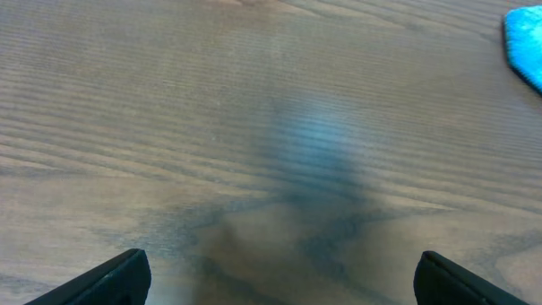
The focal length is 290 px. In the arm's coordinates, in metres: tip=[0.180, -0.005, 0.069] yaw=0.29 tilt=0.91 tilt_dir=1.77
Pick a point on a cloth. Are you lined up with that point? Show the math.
Cloth: pixel (539, 47)
Where the gripper would land if lowered straight down: (261, 281)
Offset right in the picture ~ 0.261 m
Offset up in the picture ~ 0.212 m
Picture right, in the arm's axes = (cos(yaw), sin(yaw)) = (cos(0.29), sin(0.29)) = (0.958, 0.286)
Picture up, in the arm's axes = (-sin(yaw), cos(yaw)) = (-0.286, 0.958)
Move = offset right * picture right + offset up * picture up = 0.261 * (0.958, 0.286) + 0.212 * (-0.286, 0.958) = (0.189, 0.278) m
Target = tip + move = (0.180, -0.005) + (0.189, 0.278) = (0.369, 0.273) m
Distance to move = sqrt(0.189**2 + 0.278**2) = 0.336 m
Lined up (within 0.02 m)? 0.336 >= 0.02, so no
